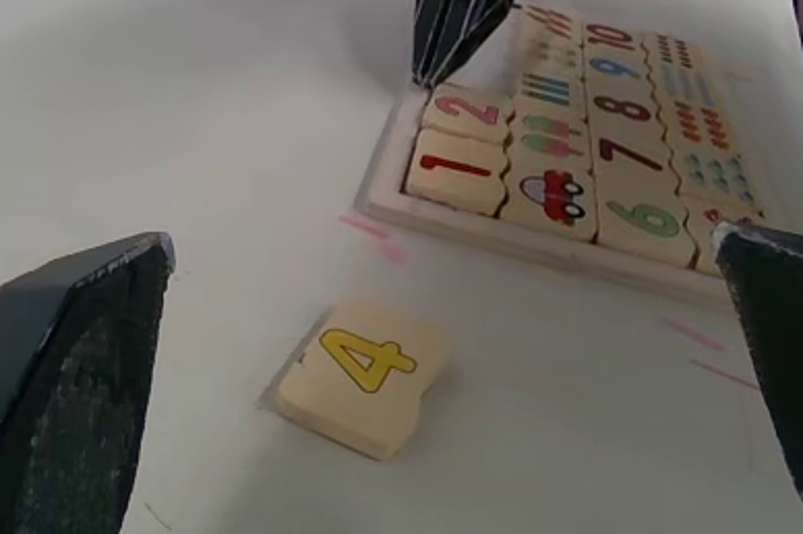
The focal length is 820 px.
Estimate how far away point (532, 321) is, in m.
0.194
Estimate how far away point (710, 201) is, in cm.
25.3
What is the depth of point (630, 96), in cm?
30.7
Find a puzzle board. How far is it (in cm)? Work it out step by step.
Location: (603, 166)
Edges: (403, 95), (763, 190)
Size in the image = √((763 - 403)² + (190 - 95)²) = 372 px
Actual size ≈ 12.3 cm
Distance = focal length × actual size / size in the image = 820 × 12.3 / 372 = 27.1 cm
